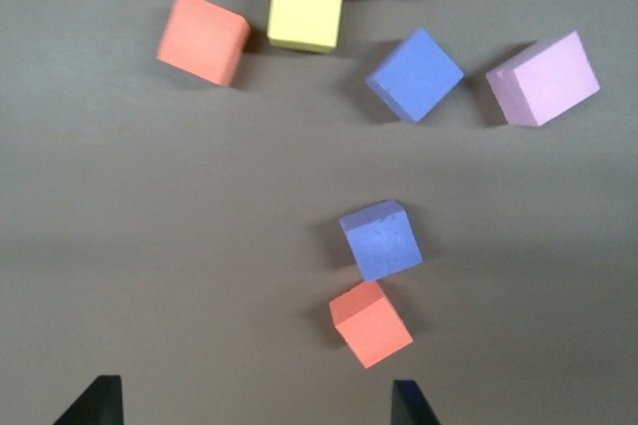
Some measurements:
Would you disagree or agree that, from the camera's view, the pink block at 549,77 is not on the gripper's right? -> disagree
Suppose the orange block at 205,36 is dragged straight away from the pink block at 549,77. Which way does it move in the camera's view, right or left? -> left
